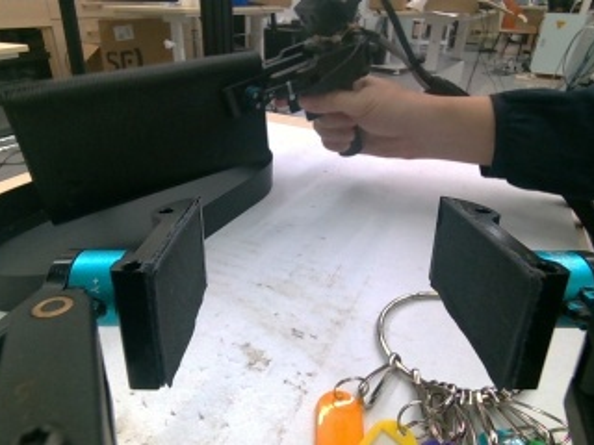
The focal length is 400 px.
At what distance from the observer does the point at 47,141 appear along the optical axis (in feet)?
0.874

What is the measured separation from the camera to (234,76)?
32.7 cm

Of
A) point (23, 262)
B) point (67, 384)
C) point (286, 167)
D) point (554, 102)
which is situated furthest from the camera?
point (286, 167)

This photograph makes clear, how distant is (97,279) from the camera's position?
3.13 inches

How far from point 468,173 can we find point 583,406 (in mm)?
435

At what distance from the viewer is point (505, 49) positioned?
3854 millimetres

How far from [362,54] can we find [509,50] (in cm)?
428.3

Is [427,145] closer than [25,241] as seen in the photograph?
No

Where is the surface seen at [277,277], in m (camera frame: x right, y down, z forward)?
(-0.014, 0.039, 0.290)

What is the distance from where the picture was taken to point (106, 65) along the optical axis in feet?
7.273

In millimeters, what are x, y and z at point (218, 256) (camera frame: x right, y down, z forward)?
(-61, 26, 308)

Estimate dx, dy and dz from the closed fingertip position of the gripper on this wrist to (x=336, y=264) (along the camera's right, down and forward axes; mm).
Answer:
(24, 24, 192)

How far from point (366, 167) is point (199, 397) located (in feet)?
1.112

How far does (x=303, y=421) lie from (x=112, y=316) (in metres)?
0.143

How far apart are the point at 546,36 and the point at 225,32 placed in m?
2.980

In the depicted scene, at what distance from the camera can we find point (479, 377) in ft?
0.720

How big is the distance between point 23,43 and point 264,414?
2681 mm

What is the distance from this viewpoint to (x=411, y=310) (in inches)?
10.40

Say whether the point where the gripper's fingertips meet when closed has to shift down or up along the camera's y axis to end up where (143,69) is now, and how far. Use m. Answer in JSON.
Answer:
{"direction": "up", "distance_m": 0.119}

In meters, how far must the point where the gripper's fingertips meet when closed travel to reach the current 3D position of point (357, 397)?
0.121

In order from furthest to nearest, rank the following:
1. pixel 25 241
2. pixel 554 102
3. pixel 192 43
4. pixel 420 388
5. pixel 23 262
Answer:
pixel 192 43 > pixel 554 102 > pixel 25 241 > pixel 23 262 > pixel 420 388

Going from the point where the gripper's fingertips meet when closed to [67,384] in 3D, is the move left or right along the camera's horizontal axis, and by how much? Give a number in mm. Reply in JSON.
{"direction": "left", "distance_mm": 35}

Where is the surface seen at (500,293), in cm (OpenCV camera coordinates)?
(4.0, 1.4, 8.1)

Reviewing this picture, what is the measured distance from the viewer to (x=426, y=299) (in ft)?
0.900

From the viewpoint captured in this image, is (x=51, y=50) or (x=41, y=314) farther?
(x=51, y=50)

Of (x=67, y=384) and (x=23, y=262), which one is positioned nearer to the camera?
(x=67, y=384)

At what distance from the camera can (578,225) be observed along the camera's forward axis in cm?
37.2
